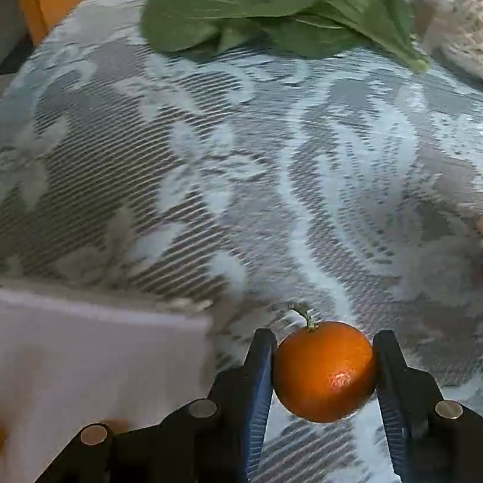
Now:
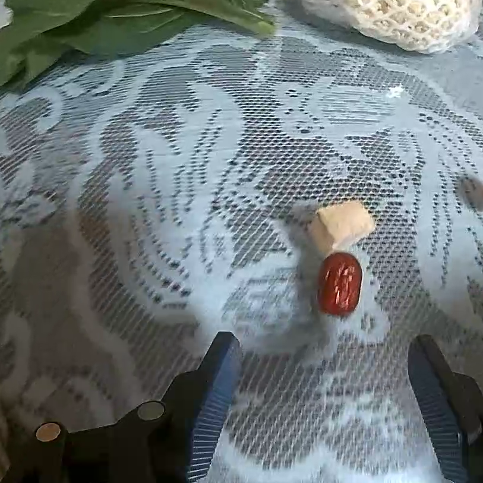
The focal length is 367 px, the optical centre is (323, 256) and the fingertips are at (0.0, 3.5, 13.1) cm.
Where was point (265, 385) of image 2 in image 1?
[446, 326]
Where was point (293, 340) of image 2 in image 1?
[462, 297]
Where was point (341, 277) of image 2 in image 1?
out of view
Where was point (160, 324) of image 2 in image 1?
[371, 274]
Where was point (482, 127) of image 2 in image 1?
out of view
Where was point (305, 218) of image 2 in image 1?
[464, 215]
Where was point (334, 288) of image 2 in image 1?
out of view
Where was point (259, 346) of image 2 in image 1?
[442, 298]
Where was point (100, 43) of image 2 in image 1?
[289, 41]
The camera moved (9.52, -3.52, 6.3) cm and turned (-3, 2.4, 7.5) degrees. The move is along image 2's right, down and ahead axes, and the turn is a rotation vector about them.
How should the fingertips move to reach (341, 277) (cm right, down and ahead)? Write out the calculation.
In image 1: out of view, so can't triangulate
Depth: about 15.5 cm
Right of the camera = (x - centre x) * depth / focal length = (341 - 323) * 15.5 / 367 = 0.8 cm
Down from the camera = (y - centre y) * depth / focal length = (277 - 256) * 15.5 / 367 = 0.9 cm
From the fingertips = (right, down, depth) - fingertips = (0.8, 0.9, 15.5) - (0.0, 3.5, 13.1) = (0.8, -2.6, 2.4) cm
Between the fingers? no
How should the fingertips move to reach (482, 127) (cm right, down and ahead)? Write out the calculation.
In image 1: out of view, so can't triangulate
Depth: about 24.1 cm
Right of the camera: about 11.8 cm
Down from the camera: about -9.6 cm
From the fingertips = (right, down, depth) - fingertips = (11.8, -9.6, 24.1) - (0.0, 3.5, 13.1) = (11.8, -13.1, 11.0) cm
Between the fingers? no
